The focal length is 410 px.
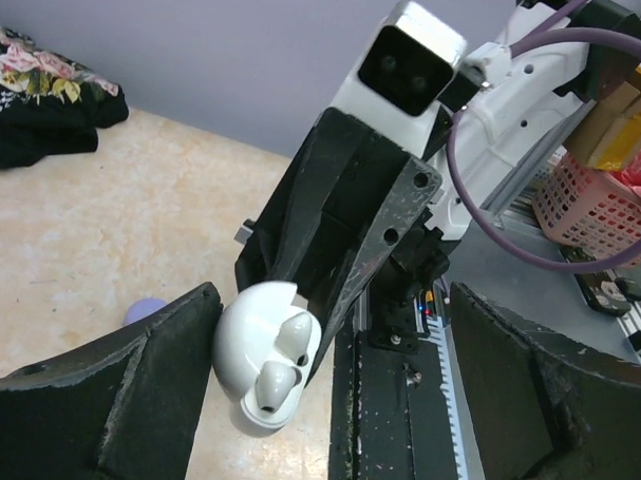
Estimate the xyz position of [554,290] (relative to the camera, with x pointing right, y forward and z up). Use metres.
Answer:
(0.425, 0.730, -0.092)

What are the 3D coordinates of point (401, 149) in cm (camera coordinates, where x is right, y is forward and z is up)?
(4.2, 21.1, 4.7)

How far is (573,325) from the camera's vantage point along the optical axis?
2.232 feet

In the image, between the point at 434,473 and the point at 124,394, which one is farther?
the point at 434,473

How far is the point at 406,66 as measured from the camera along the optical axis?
197 millimetres

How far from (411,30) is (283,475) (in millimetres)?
387

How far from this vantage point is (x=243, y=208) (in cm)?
62.3

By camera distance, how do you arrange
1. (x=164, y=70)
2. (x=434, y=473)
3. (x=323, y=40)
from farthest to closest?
(x=164, y=70) → (x=323, y=40) → (x=434, y=473)

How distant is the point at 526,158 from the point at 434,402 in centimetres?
51.0

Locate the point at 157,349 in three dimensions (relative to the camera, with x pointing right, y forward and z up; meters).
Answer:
(-0.039, 0.099, -0.026)

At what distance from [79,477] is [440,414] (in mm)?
476

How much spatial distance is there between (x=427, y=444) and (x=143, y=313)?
0.338 m

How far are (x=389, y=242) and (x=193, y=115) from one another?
25.89 inches

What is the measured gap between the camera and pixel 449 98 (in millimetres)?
213

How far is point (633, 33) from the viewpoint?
0.308 meters

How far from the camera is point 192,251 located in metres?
0.536

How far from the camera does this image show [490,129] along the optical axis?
352 millimetres

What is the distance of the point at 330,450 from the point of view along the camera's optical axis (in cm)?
42.2

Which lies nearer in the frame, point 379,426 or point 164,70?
point 379,426

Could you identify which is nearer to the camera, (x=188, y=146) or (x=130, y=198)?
(x=130, y=198)

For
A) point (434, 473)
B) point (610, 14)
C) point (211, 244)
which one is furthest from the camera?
point (211, 244)

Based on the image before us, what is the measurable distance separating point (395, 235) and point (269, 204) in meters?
0.068

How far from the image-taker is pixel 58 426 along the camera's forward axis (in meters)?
0.065
